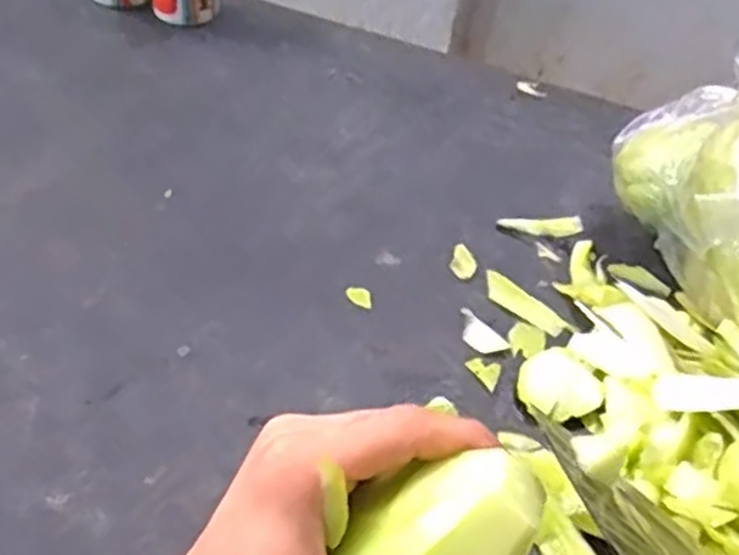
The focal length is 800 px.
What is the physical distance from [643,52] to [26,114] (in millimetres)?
1098

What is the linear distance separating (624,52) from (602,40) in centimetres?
4.4

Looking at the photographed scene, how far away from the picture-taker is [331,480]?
0.252 metres

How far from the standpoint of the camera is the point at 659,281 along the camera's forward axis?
597 millimetres

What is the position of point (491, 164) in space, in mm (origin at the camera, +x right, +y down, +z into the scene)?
(105, -97, 690)

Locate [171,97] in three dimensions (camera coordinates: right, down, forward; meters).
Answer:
(-0.178, -0.161, 0.712)

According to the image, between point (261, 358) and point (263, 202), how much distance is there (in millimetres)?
160

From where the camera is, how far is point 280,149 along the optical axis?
676 millimetres

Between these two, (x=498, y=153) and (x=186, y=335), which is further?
(x=498, y=153)

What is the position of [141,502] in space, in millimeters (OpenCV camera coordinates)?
(-120, 119, 416)

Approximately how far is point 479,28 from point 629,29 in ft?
0.848

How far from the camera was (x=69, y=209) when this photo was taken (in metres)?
0.593

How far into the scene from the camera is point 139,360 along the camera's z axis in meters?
0.491

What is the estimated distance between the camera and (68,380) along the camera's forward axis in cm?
47.3

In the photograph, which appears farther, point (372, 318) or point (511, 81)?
point (511, 81)

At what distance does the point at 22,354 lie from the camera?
1.573ft

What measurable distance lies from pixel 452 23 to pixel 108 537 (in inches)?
46.94

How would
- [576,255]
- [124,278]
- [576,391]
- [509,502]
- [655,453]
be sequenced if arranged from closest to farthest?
[509,502] < [655,453] < [576,391] < [124,278] < [576,255]

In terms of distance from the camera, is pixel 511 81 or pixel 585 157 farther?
pixel 511 81

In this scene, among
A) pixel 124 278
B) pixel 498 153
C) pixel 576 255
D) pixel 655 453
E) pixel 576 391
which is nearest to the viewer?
pixel 655 453

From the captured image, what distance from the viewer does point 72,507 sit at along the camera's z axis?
16.20 inches

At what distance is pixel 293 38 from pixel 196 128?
19.5 cm

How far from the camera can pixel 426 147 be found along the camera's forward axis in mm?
699
